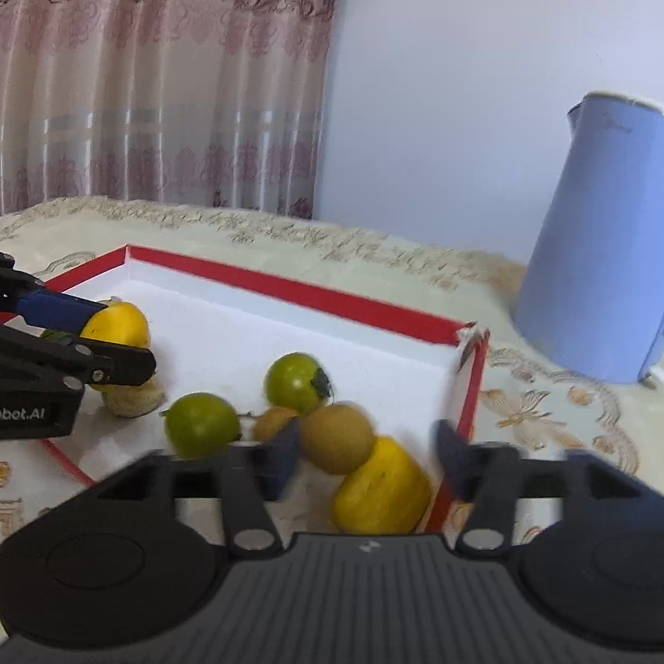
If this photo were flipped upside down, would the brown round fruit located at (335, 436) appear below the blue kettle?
no

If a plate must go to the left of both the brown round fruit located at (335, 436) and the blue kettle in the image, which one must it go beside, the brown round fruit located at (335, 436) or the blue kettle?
the brown round fruit

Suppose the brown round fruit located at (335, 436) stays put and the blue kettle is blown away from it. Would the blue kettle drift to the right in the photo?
yes

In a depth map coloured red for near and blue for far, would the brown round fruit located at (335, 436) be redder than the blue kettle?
yes

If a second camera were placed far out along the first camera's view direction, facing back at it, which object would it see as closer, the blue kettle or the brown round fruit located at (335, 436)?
the blue kettle

